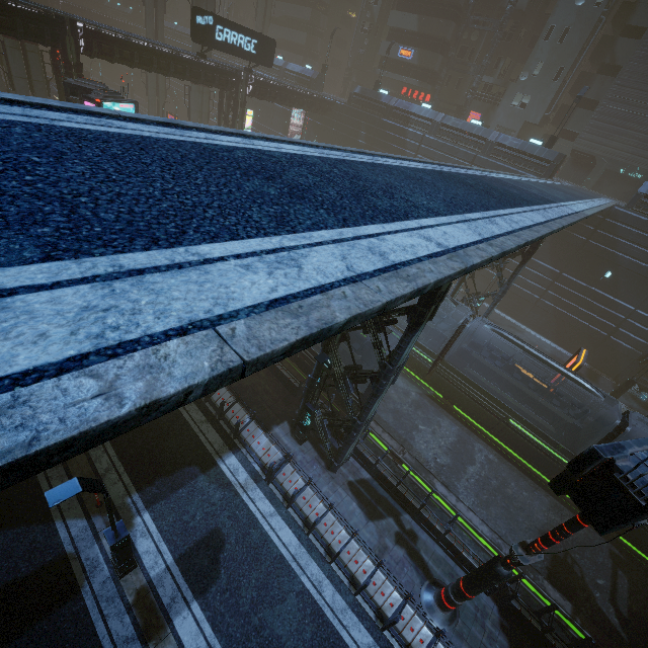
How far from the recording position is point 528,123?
38750 mm

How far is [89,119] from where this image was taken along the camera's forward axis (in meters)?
3.94

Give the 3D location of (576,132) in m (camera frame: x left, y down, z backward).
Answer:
(-28.07, -21.32, -36.00)

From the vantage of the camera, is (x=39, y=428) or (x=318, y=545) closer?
(x=39, y=428)

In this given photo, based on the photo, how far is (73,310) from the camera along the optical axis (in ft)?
4.89

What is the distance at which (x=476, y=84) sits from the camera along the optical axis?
3794cm

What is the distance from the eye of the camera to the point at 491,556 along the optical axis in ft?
47.0

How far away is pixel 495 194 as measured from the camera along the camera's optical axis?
29.8 ft

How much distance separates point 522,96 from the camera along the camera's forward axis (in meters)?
37.1

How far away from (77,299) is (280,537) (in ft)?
42.5

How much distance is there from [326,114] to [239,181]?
145 ft

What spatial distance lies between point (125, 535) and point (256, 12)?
63.1 metres

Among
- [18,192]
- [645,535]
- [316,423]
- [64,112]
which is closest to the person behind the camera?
[18,192]

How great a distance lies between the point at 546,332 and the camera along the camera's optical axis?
31.2 m

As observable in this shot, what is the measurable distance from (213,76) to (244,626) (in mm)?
36892

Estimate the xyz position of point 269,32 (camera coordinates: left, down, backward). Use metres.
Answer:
(9.50, -51.07, -56.84)

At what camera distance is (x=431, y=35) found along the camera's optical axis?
39.1 metres

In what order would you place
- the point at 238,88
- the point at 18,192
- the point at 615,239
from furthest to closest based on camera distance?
the point at 238,88, the point at 615,239, the point at 18,192

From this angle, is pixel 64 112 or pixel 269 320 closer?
pixel 269 320

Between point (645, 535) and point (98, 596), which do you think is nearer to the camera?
point (98, 596)

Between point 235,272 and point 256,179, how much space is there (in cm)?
227

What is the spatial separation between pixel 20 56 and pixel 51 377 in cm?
4171

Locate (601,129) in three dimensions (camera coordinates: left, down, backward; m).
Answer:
(-27.88, -19.55, -32.50)
